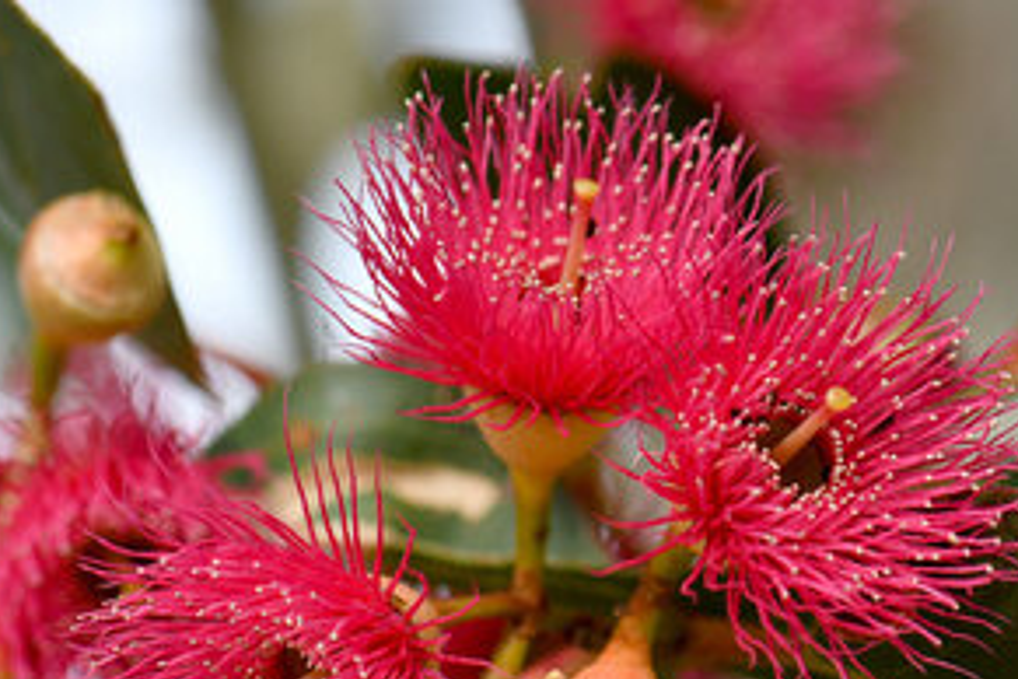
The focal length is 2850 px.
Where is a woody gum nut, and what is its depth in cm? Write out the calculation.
Location: (89, 271)
Endpoints: (61, 344), (120, 197)
Size in pixels = √((120 - 61)² + (344 - 197)²) = 158 px
Actual size ≈ 1.1 cm
Depth = focal length · actual size / size in pixels = 2850 · 1.1 / 158 = 19.8 cm
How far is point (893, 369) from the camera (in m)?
0.169
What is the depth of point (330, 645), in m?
0.172
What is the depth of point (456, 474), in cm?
20.4
